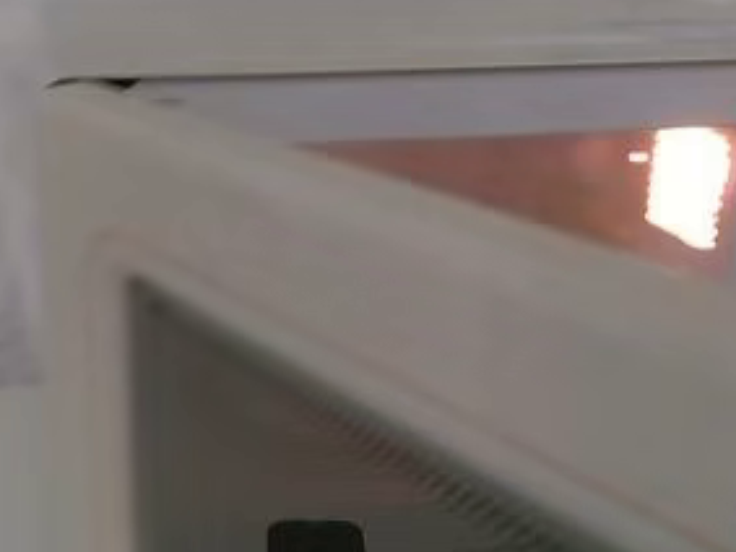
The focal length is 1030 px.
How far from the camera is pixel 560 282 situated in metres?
0.204

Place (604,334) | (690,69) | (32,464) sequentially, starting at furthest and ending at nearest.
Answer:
(32,464)
(690,69)
(604,334)

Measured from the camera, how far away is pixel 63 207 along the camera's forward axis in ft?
1.188

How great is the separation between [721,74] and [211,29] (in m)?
0.238

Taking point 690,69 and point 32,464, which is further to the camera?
point 32,464

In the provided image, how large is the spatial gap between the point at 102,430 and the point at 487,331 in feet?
0.667

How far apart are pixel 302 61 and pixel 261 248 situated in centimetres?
14.8

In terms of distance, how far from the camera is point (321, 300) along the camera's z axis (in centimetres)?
25.9

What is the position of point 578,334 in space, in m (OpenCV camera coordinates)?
(0.039, 0.011, 0.200)

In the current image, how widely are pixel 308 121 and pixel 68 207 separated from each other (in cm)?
9.3

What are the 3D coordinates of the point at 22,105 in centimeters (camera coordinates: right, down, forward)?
(-23.9, -11.7, 68.4)

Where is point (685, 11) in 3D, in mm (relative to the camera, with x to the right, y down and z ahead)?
(186, -157, 620)

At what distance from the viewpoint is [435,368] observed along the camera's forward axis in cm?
23.2

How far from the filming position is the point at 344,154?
39.1 centimetres

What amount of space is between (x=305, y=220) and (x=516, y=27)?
12.45 inches

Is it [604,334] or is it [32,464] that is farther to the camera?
[32,464]

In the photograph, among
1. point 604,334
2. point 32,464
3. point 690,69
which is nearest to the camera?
point 604,334

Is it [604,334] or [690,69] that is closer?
[604,334]

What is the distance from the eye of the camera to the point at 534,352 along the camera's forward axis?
20.9cm

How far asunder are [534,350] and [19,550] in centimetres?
39.8

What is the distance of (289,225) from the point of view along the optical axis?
0.263 meters

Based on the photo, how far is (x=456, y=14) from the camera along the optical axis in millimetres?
598

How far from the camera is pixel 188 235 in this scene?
0.301m
